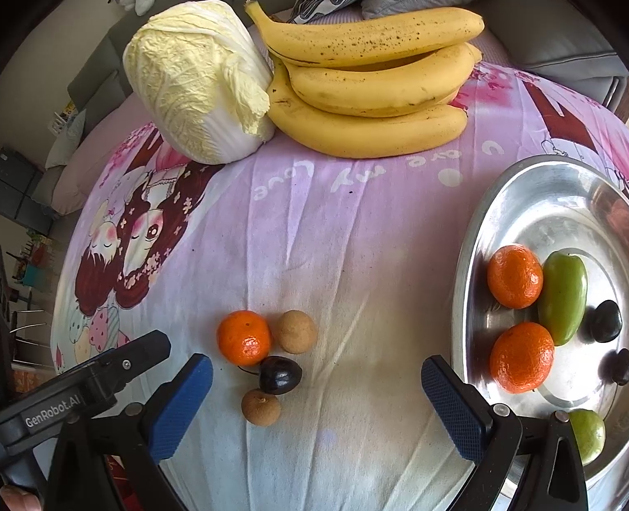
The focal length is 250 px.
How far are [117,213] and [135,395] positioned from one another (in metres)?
0.260

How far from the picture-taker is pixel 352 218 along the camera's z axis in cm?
17.6

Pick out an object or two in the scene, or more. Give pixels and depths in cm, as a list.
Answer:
- dark cherry (280, 375): 13.6 cm
- bananas (372, 83): 14.5 cm
- cloth (351, 247): 16.8 cm
- tray (511, 190): 11.9 cm

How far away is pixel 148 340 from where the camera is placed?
0.119 meters

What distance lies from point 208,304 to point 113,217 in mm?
261

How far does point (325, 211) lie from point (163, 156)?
28.7cm

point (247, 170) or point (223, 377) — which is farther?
point (247, 170)

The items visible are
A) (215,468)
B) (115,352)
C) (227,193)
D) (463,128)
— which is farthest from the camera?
(227,193)

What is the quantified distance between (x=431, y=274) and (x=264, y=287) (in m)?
0.114

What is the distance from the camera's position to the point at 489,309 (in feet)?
0.404

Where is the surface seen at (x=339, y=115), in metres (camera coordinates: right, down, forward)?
(0.019, -0.111, 0.177)

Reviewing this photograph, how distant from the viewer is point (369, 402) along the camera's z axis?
0.128m

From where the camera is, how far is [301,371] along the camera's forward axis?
0.148 m

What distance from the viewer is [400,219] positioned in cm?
16.4

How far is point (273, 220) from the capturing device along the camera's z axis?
0.642 ft

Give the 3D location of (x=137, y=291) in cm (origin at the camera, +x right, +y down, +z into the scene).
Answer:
(-19.7, 3.5, 22.8)

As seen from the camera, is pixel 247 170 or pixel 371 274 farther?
pixel 247 170

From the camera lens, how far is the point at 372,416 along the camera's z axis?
0.124m
